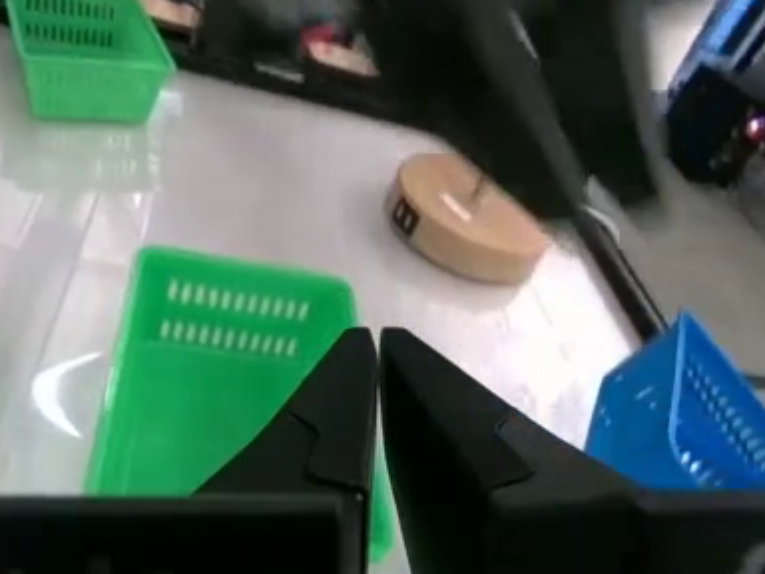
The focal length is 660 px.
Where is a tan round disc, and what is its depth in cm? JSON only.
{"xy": [455, 216], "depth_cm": 50.4}
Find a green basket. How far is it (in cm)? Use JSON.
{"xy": [126, 70], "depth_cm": 48.5}
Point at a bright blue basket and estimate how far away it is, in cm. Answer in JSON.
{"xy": [712, 417], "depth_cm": 34.9}
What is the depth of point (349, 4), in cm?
17.4
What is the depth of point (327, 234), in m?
0.490
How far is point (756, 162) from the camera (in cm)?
354.0
